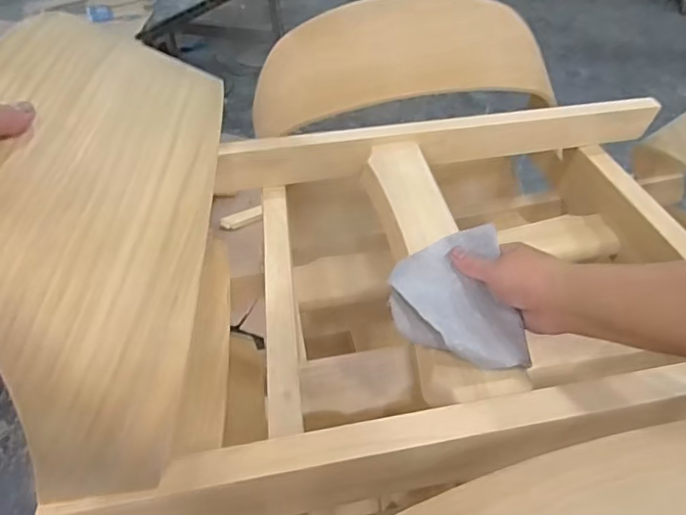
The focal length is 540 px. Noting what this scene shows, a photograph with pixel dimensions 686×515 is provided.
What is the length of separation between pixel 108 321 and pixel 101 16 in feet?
8.669

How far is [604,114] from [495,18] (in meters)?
0.218

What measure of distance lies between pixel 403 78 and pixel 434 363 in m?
0.489

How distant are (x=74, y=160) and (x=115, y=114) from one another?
7.1 centimetres

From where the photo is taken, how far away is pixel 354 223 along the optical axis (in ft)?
2.981

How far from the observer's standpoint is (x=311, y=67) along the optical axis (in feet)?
2.615

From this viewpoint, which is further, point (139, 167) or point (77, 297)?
point (139, 167)

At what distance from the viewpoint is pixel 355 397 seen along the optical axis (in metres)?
0.513

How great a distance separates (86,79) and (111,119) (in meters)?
0.047

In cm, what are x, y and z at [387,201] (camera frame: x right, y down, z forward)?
(5.3, -6.5, 64.3)

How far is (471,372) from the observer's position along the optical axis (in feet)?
1.442

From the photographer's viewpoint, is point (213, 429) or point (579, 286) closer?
point (579, 286)

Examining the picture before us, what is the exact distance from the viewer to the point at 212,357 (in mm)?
571

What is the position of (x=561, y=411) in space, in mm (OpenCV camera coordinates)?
(163, 115, 387)

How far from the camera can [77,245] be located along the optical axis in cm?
34.0

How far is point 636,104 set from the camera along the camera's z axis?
0.781 metres

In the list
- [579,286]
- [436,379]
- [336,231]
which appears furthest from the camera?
[336,231]

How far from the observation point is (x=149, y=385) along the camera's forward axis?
33.7 centimetres

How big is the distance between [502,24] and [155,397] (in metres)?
0.747

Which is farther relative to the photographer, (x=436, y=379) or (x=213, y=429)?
(x=213, y=429)

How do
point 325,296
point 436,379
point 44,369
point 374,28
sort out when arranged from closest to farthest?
point 44,369
point 436,379
point 325,296
point 374,28

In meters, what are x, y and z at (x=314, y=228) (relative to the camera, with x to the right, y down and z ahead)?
(-0.045, -0.046, 0.914)

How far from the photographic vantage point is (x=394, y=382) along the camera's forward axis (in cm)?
51.5
